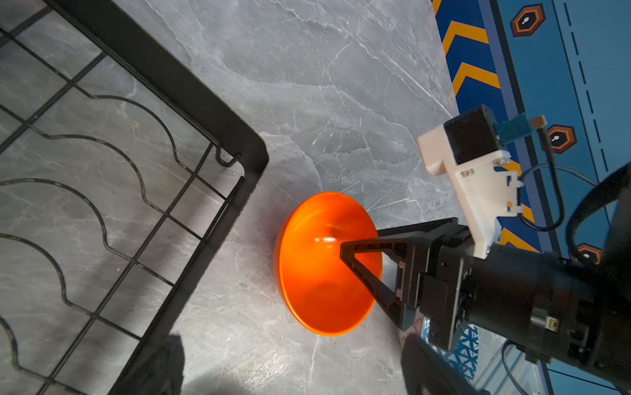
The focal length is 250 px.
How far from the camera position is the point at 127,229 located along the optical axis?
17.9cm

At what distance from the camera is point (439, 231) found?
196 millimetres

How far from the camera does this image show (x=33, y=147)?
15.4 centimetres

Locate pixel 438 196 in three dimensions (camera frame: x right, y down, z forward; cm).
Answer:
(19.9, -0.1, 43.2)

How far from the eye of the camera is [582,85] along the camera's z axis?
44.1 centimetres

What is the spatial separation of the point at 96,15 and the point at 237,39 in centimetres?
13.3

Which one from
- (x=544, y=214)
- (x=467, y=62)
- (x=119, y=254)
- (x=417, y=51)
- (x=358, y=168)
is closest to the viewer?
(x=119, y=254)

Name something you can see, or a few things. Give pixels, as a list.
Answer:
- rack (177, 91)

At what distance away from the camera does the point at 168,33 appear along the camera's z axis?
0.218m

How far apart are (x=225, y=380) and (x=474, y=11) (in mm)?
692

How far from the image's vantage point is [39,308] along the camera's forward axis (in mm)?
146

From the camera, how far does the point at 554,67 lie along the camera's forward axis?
46.1 cm

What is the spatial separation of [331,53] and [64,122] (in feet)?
0.943

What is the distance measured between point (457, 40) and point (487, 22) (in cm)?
5.2

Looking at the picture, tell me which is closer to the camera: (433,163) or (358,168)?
(433,163)

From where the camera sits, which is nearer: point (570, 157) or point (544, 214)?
point (570, 157)

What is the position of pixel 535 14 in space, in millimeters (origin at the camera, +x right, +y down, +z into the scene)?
(367, -287, 467)

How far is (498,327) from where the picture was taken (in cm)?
17.0
